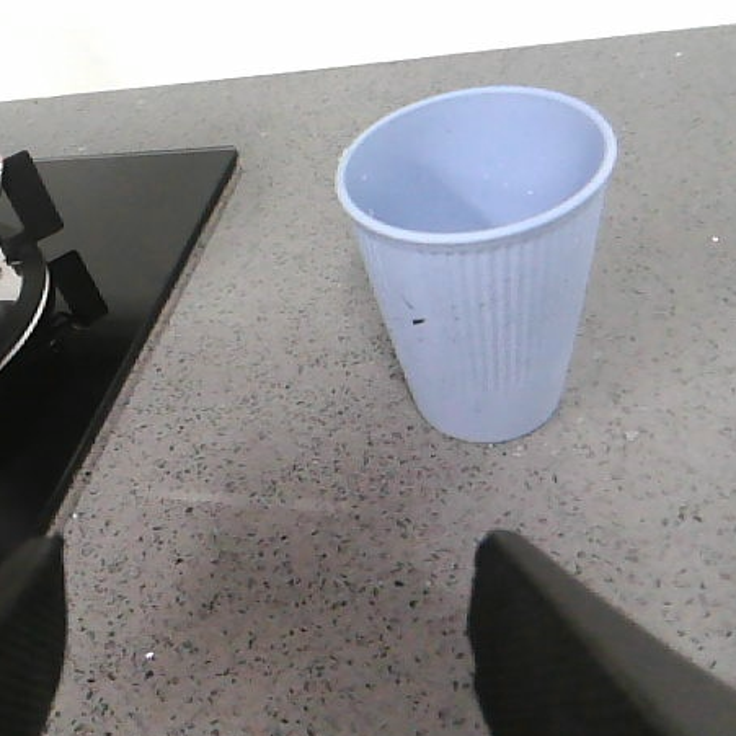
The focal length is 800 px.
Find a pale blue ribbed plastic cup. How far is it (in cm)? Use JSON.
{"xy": [474, 188], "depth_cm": 29.8}
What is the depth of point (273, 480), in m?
0.317
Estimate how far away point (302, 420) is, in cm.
33.6
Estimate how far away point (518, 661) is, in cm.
10.0
